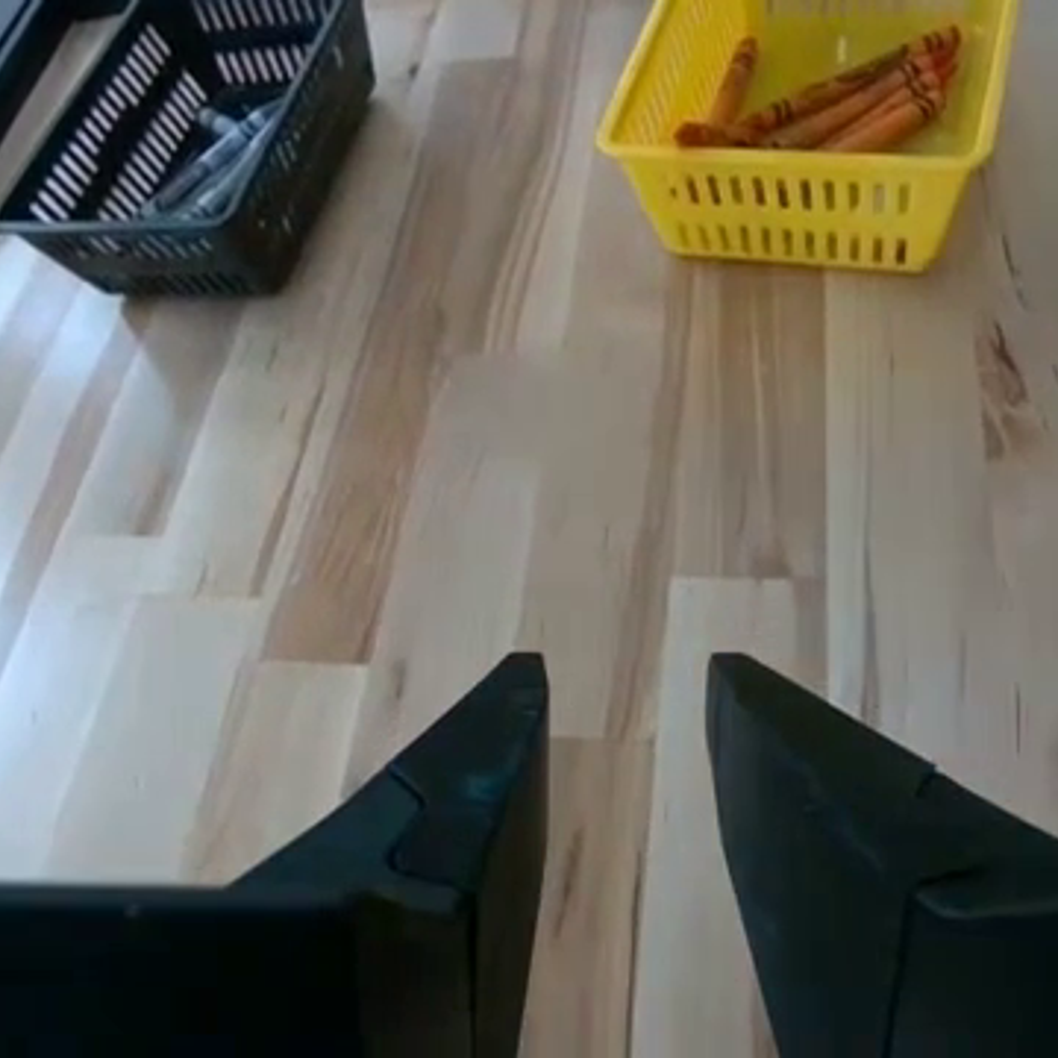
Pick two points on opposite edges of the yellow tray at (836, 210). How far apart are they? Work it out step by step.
Real size ≈ 11.2 cm
Opposite edges: (601, 136), (994, 136)
Apparent size = 994 - 601 = 393 px
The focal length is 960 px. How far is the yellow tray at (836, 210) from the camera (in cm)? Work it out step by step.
Distance = focal length · real size / apparent size = 960 · 11.2 / 393 = 27.4 cm
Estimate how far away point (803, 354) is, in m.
0.305
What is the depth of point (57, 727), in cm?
30.1
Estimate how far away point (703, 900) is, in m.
0.232
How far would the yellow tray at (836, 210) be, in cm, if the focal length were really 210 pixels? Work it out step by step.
Distance = focal length · real size / apparent size = 210 · 11.2 / 393 = 6.0 cm
